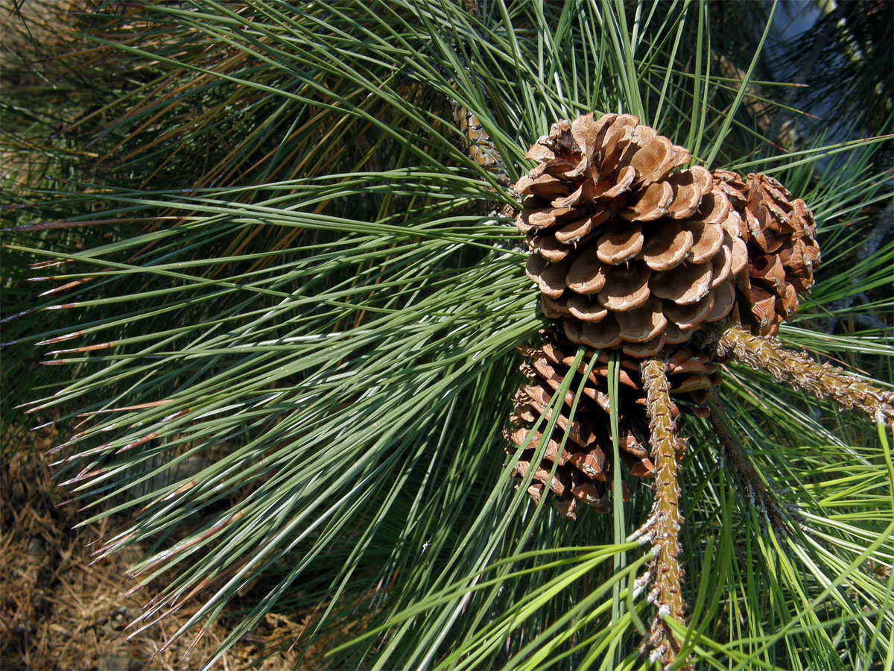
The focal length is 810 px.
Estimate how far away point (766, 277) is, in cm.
30.7
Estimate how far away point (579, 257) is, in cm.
28.4
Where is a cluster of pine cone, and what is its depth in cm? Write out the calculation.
Position in the image: (642, 282)
Edge pixels: (556, 505), (688, 153)
Apparent size = √((688 − 556)² + (505 − 153)²) = 376 px
Actual size ≈ 13.0 cm
Distance = focal length × actual size / apparent size = 810 × 13.0 / 376 = 28.0 cm
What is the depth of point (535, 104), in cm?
35.5
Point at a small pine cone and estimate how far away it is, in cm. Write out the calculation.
Position in the image: (627, 236)
Edge pixels: (553, 125), (692, 332)
Apparent size = √((692 − 553)² + (332 − 125)²) = 249 px
Actual size ≈ 8.6 cm
Distance = focal length × actual size / apparent size = 810 × 8.6 / 249 = 28.0 cm
